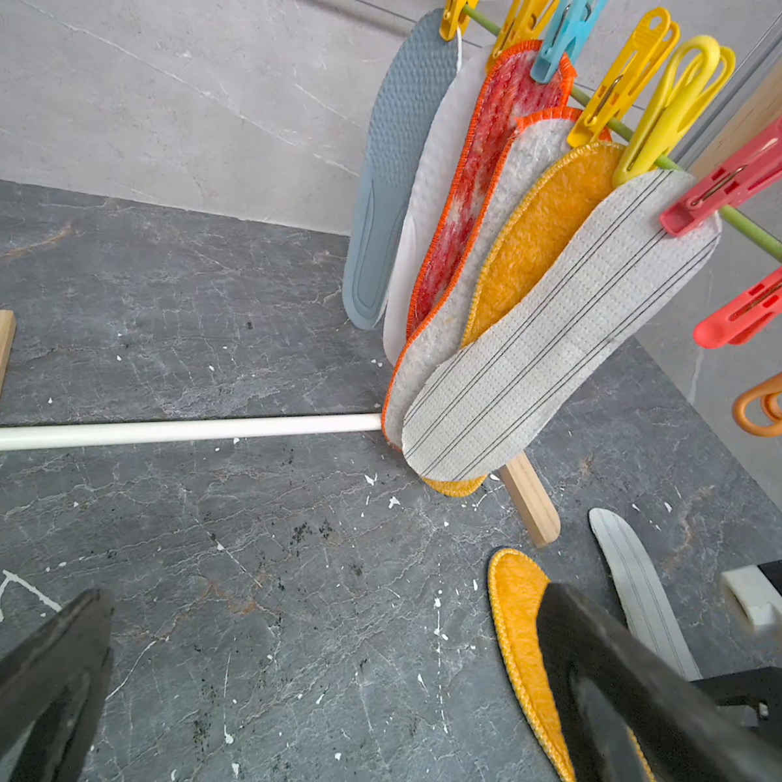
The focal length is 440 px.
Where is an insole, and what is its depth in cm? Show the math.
Pixel: (500, 389)
Edge pixels: (417, 472), (661, 226)
Size in pixels = √((661 - 417)² + (472 - 226)²) = 346 px
Actual size ≈ 20.1 cm
Distance from the camera = focal length × actual size / size in pixels = 440 × 20.1 / 346 = 25.6 cm
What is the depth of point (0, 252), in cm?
38.2
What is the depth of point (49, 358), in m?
0.332
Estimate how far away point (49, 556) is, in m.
0.252
